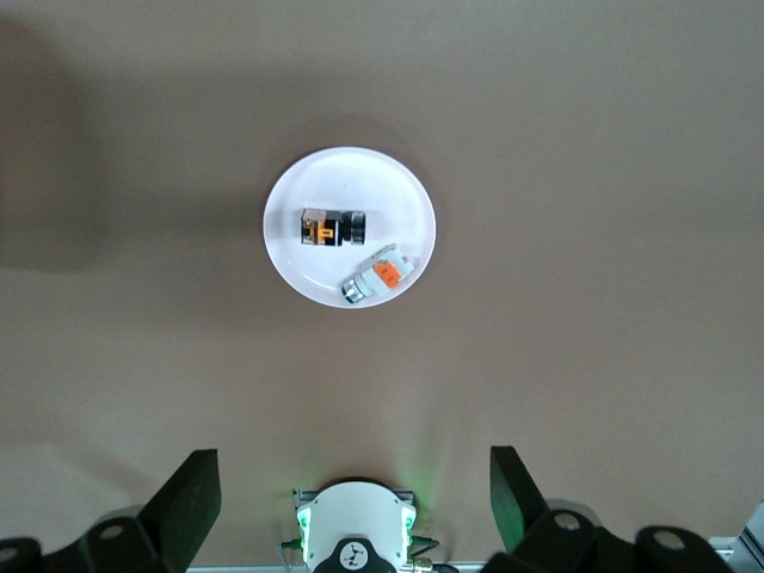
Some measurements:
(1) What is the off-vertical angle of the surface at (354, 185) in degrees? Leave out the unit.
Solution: 87
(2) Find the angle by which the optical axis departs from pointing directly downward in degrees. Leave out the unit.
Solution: 28
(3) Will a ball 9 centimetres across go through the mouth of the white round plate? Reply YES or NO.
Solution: YES
